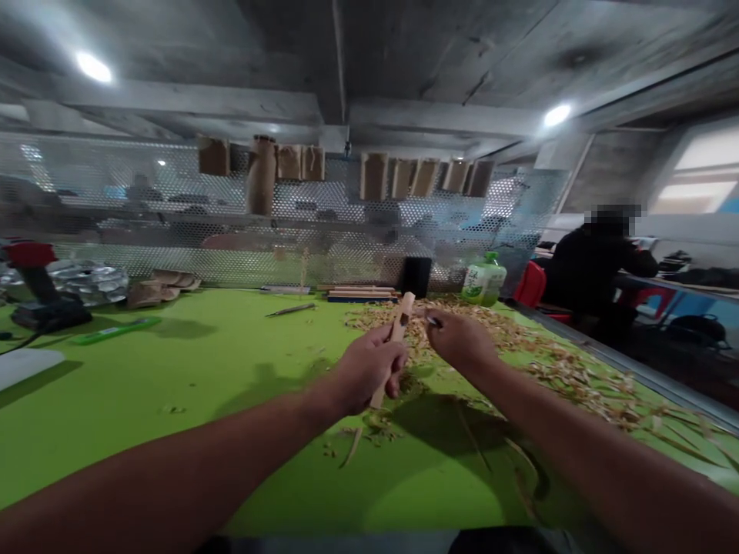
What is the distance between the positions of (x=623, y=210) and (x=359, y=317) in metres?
2.102

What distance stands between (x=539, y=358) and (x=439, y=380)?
0.760 ft

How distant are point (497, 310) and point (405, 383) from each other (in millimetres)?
466

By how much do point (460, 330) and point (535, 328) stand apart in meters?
0.414

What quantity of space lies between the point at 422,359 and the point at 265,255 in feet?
3.150

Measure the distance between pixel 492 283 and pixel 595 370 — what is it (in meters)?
0.334

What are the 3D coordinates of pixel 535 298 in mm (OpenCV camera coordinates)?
(1076, 185, 1673)

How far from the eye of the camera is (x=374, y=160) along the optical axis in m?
0.624

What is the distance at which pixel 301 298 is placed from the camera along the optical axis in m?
0.698

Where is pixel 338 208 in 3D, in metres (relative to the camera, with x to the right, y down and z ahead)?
(-0.421, -1.223, 3.301)

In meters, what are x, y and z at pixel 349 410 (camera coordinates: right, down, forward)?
(-0.020, 0.178, 0.242)

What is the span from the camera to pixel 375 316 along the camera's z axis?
61.6 cm

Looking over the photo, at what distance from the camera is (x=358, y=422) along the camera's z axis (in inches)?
11.61

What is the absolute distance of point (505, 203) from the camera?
2.457 feet

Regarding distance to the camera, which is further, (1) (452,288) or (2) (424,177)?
(1) (452,288)

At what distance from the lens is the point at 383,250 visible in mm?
1367

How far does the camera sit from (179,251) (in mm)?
1038

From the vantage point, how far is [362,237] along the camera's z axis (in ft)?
4.943

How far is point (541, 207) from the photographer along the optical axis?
0.757m
